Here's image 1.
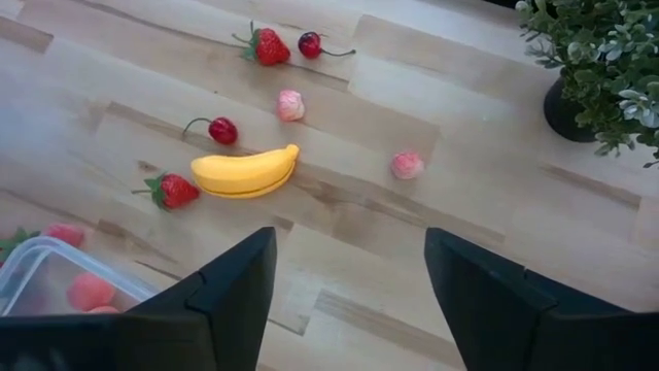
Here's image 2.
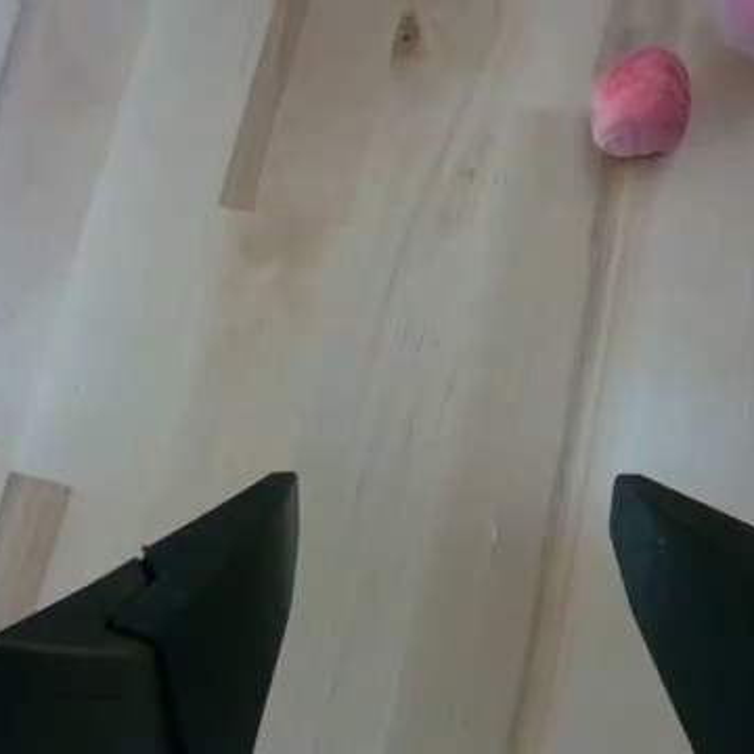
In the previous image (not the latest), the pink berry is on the left.
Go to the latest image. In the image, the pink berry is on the right.
